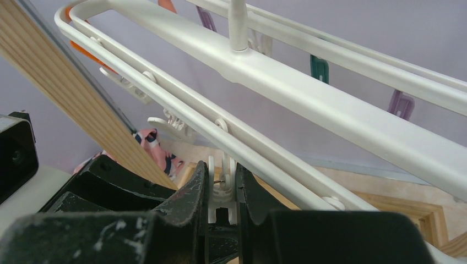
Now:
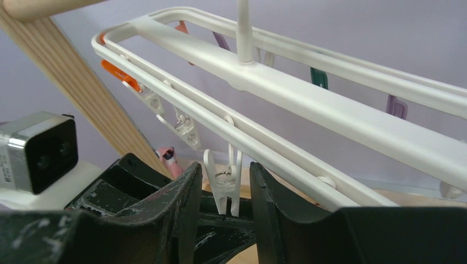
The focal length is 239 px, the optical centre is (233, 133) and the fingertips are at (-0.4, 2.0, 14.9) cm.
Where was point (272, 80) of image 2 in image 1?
[268, 72]
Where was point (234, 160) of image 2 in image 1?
[227, 167]
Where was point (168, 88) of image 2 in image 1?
[148, 81]
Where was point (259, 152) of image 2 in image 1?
[254, 164]
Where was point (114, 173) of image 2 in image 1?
[84, 180]
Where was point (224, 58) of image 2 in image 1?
[214, 44]
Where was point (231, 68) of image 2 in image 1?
[222, 56]
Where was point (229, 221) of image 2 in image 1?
[219, 231]
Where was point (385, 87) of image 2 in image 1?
[392, 81]
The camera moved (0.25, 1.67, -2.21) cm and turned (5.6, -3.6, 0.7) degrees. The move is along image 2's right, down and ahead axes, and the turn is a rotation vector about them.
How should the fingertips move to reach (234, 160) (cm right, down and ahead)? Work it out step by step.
In image 1: (227, 167)
Lens distortion: small
With the camera's turn undone = (227, 167) rotated by (-5.6, 3.6, -0.7) degrees = (243, 191)
Disparity in y = 191 − 160 = 31 px
Pixels from centre = 191 − 133 = 58 px
Depth = (focal length × move down − pixels from centre × move ahead) / disparity = (239 × 1.67 − 58 × (-2.21)) / 31 = (399.13 − (-128.18)) / 31 = 527.31 / 31 = 17.0 cm
Right of the camera = (x − centre x) × depth / focal length = (234 − 233) × 17.0 / 239 = 0.1 cm
Down from the camera = (y − centre y) × depth / focal length = (160 − 133) × 17.0 / 239 = 1.9 cm
Offset = (right, down, depth) − fingertips = (0.1, 1.9, 17.0) − (-0.4, 2.0, 14.9) = (0.5, -0.1, 2.1) cm
Would closing now pinch that exact spot? maybe
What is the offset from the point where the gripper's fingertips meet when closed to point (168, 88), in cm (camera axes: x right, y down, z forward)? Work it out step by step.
In image 1: (148, 81)
Lens distortion: small
With the camera's turn undone = (148, 81) rotated by (-5.6, 3.6, -0.7) degrees = (165, 107)
Disparity in y = 107 − 88 = 19 px
Pixels from centre = 107 − 133 = -26 px
Depth = (focal length × move down − pixels from centre × move ahead) / disparity = (239 × 1.67 − (-26) × (-2.21)) / 19 = (399.13 − 57.46) / 19 = 341.67 / 19 = 18.0 cm
Right of the camera = (x − centre x) × depth / focal length = (168 − 233) × 18.0 / 239 = -4.9 cm
Down from the camera = (y − centre y) × depth / focal length = (88 − 133) × 18.0 / 239 = -3.4 cm
Offset = (right, down, depth) − fingertips = (-4.9, -3.4, 18.0) − (-0.4, 2.0, 14.9) = (-4.5, -5.4, 3.1) cm
Would closing now pinch that exact spot? no
